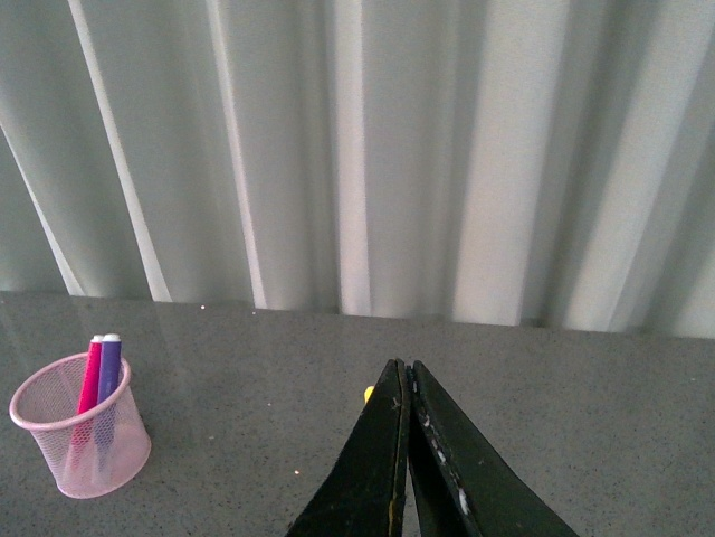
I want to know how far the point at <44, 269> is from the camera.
72.3 centimetres
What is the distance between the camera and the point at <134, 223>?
60.7 centimetres
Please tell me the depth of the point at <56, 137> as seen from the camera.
58.1 centimetres
